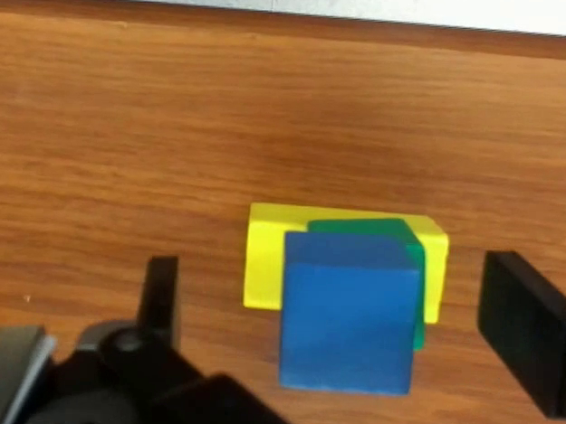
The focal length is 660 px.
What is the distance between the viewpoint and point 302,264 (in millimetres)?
164

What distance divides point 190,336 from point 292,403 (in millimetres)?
46

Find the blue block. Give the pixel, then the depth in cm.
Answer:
(346, 320), 16.6 cm

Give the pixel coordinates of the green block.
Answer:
(419, 320)

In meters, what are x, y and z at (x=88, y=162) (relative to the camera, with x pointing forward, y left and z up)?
(0.230, 0.069, 0.018)

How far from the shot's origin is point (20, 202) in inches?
9.17

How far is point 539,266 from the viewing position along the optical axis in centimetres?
23.7

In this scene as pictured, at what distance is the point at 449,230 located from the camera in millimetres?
235

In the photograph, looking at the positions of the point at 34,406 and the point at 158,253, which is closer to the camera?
the point at 34,406

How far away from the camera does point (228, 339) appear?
0.244m

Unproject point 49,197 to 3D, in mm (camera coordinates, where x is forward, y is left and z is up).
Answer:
(233, 84, 5)

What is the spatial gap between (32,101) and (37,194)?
3.3 centimetres

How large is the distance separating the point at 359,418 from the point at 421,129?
0.109 metres

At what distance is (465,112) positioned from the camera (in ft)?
0.747

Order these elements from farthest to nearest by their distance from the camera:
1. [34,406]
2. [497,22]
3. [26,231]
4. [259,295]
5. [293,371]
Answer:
[497,22] > [26,231] > [259,295] > [293,371] > [34,406]

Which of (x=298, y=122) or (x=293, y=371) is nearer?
(x=293, y=371)

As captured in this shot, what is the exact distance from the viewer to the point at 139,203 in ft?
0.765

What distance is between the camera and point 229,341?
9.62 inches

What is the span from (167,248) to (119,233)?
0.018m
